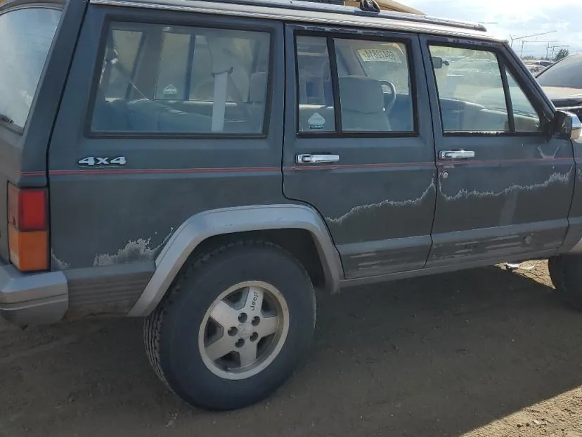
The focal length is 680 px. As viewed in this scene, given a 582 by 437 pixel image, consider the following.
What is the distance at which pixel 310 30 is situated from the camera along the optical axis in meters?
3.31

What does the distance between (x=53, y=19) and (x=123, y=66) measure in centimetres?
38

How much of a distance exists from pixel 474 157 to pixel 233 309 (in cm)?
161

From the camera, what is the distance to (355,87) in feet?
11.4

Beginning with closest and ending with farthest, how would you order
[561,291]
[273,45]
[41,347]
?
[273,45] < [41,347] < [561,291]

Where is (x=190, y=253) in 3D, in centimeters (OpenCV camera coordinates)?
(-45, 16, 304)

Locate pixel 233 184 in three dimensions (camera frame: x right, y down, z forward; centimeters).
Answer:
(-26, -16, 305)

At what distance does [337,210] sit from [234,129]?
662mm

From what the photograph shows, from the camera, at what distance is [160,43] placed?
294 centimetres

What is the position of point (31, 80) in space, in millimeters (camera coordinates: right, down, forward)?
(-1121, -595, 2884)

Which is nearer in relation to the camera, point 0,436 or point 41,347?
point 0,436

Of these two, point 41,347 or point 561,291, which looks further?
point 561,291

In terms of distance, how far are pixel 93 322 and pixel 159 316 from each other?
1.20 meters

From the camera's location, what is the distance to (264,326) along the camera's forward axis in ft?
10.9

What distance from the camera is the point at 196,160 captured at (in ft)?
9.67

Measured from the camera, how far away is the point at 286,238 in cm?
340

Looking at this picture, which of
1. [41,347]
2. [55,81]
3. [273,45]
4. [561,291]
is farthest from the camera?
[561,291]

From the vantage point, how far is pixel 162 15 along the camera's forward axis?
2904mm

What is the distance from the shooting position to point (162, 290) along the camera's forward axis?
293 cm

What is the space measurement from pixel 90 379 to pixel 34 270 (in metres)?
1.01

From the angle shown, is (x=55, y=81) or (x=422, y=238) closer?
(x=55, y=81)

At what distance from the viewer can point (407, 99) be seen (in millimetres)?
3633

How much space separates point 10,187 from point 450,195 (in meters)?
2.25
